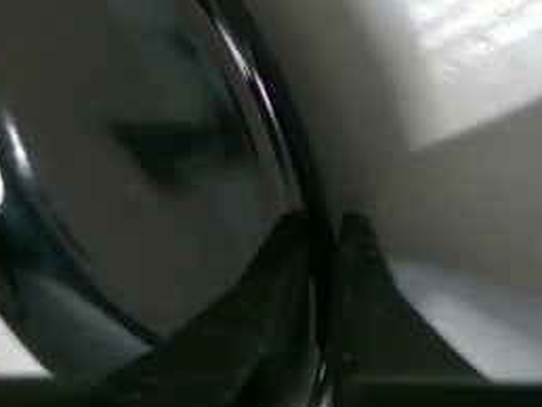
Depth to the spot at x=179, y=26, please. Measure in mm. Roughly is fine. About 147mm.
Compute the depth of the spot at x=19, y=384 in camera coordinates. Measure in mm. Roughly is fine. About 36mm.
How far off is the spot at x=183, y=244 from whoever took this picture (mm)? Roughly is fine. About 180mm.
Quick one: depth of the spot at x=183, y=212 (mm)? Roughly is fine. About 174mm.
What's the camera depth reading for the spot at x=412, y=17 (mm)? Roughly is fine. About 121mm.
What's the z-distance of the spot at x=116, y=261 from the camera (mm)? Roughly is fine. About 203mm.
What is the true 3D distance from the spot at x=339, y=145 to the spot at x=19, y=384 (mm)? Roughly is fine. About 112mm.
